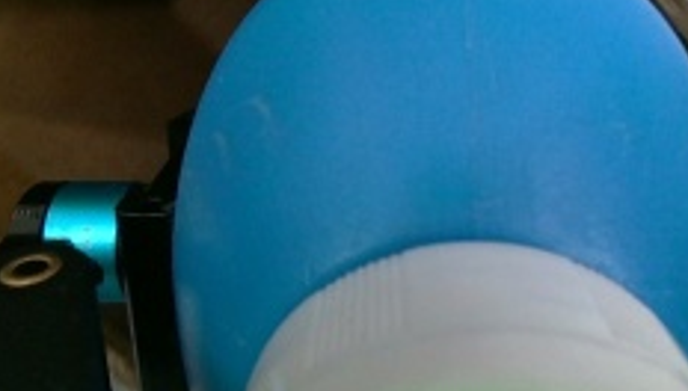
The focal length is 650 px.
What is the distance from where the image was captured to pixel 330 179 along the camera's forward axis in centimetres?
6.8

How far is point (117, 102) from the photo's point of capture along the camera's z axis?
158 mm

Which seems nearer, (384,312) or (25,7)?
(384,312)

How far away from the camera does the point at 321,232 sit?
0.224ft

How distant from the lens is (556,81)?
2.62 inches

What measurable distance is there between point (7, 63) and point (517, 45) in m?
0.109

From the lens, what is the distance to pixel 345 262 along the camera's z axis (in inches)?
2.65

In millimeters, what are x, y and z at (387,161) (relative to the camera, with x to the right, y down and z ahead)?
(5, -4, 67)

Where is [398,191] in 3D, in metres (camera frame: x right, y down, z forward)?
(0.006, -0.001, 0.067)

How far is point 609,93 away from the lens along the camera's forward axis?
6.7cm

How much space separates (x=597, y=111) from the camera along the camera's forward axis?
6.7 cm

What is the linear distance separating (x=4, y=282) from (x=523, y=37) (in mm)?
62

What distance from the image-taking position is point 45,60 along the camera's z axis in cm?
14.4

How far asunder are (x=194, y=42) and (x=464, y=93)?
0.187 m

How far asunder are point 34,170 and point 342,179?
7.3cm

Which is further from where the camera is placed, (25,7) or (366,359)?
(25,7)

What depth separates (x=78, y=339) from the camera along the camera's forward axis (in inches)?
2.56

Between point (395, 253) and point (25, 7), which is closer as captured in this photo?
point (395, 253)

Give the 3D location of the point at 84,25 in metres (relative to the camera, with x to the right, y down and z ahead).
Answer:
(-0.070, -0.046, 0.171)

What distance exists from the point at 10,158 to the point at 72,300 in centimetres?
5.4
